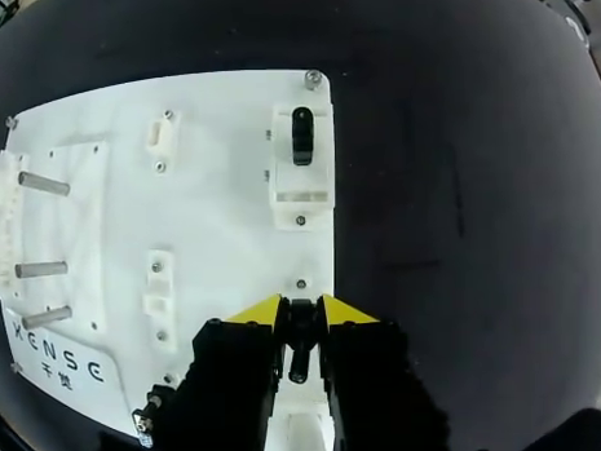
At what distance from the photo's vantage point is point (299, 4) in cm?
15.3

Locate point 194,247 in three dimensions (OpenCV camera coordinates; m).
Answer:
(-0.056, 0.012, 0.137)

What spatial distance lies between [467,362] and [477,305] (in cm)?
4.3

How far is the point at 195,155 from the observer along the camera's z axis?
0.454 ft

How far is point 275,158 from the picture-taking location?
0.394 feet

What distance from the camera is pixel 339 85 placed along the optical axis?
5.96 inches

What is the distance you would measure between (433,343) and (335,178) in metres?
0.121

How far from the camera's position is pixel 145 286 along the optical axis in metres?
0.135

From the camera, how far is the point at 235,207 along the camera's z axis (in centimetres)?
13.8

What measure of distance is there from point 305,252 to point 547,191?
0.205 metres

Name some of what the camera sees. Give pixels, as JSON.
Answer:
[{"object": "dark plug", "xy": [300, 352]}, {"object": "white socket block", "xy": [297, 446]}]

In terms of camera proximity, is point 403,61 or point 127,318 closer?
point 127,318

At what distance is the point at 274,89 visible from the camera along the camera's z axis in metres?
0.141

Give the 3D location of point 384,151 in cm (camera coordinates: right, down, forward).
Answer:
(4.9, -4.3, 15.1)

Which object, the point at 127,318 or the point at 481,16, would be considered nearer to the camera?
the point at 127,318

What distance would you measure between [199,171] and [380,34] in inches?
6.13

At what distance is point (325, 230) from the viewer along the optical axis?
0.139m
